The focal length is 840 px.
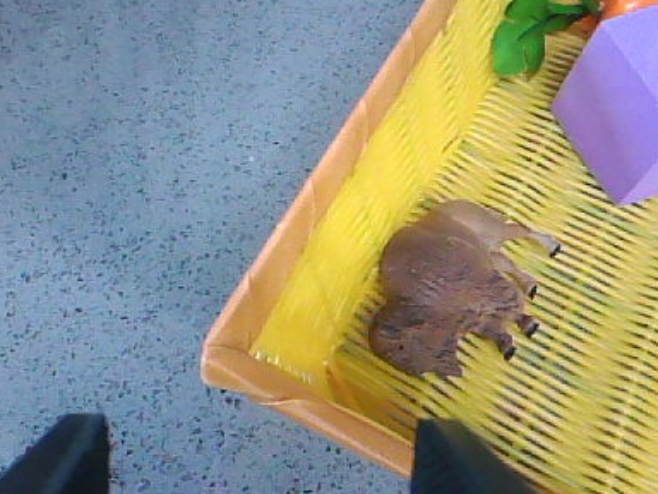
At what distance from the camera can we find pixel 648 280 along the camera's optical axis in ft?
1.206

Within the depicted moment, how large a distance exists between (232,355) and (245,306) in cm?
1.9

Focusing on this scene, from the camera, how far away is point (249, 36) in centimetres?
42.1

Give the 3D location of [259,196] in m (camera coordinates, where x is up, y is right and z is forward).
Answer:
(0.022, -0.031, 0.372)

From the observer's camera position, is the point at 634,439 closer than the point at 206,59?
Yes

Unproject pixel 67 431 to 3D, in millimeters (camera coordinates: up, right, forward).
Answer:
(-23, -32, 101)

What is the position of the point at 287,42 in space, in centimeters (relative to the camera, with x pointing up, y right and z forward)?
(10.2, -2.1, 42.3)

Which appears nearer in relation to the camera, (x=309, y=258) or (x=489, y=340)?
(x=309, y=258)

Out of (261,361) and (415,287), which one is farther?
(415,287)

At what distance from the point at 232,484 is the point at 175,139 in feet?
0.524

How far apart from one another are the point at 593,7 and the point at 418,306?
0.190 meters

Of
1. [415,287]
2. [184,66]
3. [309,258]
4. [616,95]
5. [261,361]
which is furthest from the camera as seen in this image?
[184,66]

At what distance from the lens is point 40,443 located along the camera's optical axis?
9.8 centimetres

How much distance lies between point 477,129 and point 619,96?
6.2 centimetres

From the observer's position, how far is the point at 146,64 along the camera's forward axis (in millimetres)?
402

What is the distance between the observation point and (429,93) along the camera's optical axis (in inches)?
13.70

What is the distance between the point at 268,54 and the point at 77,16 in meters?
0.095

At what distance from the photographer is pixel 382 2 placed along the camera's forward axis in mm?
446

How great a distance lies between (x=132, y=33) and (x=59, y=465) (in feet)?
1.150

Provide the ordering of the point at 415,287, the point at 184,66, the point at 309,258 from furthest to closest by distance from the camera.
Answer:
the point at 184,66 > the point at 415,287 > the point at 309,258

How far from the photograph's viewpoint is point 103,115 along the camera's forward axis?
0.383 meters

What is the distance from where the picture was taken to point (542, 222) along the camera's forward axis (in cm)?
37.7

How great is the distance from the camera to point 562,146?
402mm
